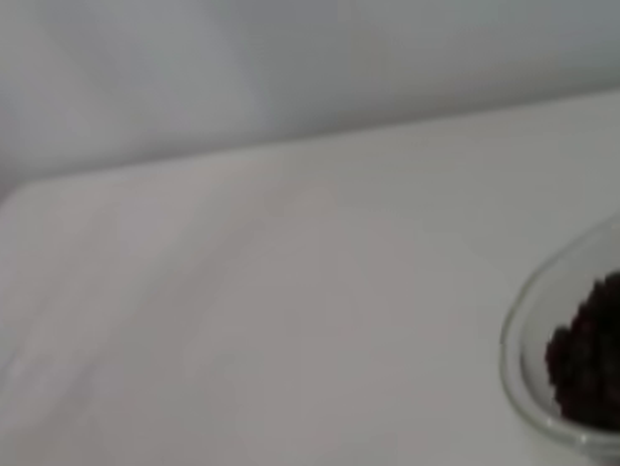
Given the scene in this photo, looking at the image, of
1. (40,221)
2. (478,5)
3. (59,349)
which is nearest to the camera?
(478,5)

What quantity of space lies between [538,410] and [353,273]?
0.706 feet

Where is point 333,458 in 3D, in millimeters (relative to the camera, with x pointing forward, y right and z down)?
(436, 10, 96)

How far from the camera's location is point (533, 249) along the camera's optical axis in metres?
0.459

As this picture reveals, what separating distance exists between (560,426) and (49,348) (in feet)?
1.408

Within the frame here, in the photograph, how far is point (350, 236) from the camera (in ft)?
1.807

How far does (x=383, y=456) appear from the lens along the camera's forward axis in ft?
1.380

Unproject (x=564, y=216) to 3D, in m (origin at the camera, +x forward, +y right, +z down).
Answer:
(0.463, 0.113, -0.008)

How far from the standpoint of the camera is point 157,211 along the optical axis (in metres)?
0.714

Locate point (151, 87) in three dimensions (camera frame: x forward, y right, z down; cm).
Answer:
(72.1, -11.4, -10.5)

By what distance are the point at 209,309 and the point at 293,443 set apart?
139 mm

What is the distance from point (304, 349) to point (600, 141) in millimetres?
172

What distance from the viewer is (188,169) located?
2.419 feet

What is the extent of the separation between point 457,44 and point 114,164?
0.375m

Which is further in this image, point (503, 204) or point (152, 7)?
point (152, 7)

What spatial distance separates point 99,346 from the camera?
621mm

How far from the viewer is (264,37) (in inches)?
24.41

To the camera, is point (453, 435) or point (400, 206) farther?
point (400, 206)

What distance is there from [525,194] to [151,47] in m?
0.307

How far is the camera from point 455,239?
0.497 m

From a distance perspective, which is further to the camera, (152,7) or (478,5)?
(152,7)

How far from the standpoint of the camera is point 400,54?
0.575 metres

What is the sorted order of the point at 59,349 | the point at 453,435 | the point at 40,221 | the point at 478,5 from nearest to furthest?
1. the point at 453,435
2. the point at 478,5
3. the point at 59,349
4. the point at 40,221
